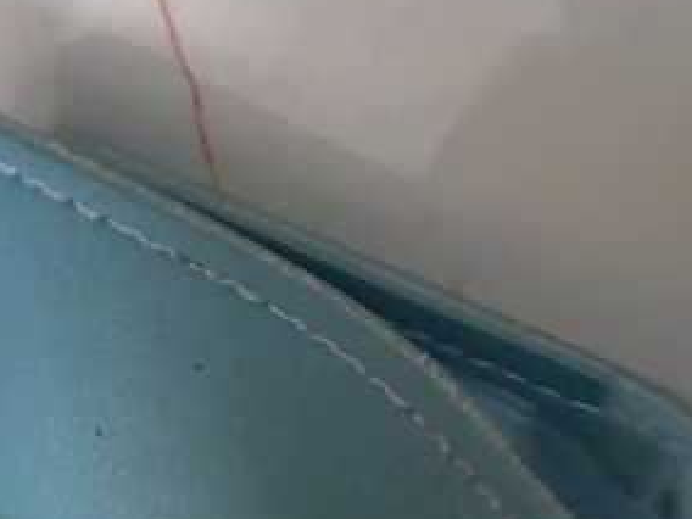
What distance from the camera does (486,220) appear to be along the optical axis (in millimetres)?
75

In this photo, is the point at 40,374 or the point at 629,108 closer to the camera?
the point at 629,108

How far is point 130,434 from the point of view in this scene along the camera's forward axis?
86 millimetres

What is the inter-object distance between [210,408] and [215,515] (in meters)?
0.011

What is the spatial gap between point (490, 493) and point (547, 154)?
0.025 m

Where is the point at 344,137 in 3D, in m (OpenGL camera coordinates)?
(0.000, 0.010, -0.078)

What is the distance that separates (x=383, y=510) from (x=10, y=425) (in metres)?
0.039

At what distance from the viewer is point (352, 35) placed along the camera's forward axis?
7.3cm

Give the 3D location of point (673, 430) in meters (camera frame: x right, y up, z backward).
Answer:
(0.026, -0.013, -0.073)

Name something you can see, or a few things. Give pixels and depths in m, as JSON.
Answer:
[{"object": "wallet", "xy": [247, 469], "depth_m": 0.081}]

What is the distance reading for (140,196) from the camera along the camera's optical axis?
0.256 ft

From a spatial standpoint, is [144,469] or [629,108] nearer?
[629,108]

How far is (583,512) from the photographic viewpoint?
0.073 meters

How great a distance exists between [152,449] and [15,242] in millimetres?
21

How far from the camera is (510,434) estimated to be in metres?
0.076

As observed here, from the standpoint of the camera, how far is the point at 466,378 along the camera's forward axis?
78 mm

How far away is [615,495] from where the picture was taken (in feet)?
0.242
